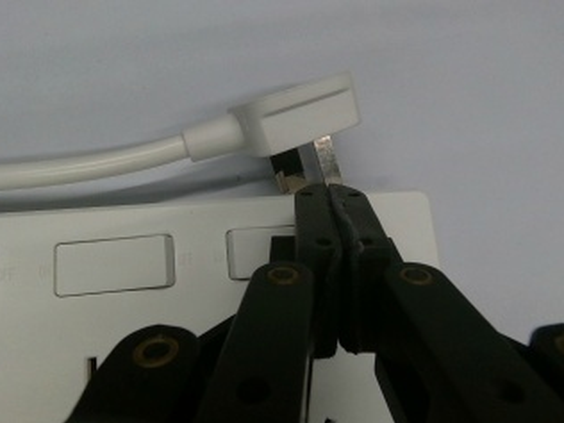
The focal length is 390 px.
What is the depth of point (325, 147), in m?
0.106
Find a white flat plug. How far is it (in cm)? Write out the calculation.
Position in the image: (300, 122)
Edge pixels: (187, 153), (353, 97)
Size in pixels = √((353 - 187)² + (153 - 97)²) = 175 px
Physical size ≈ 5.2 cm
Distance from the camera = focal length × physical size / size in pixels = 390 × 5.2 / 175 = 11.6 cm
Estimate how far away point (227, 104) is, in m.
0.142
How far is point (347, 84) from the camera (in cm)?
11.2
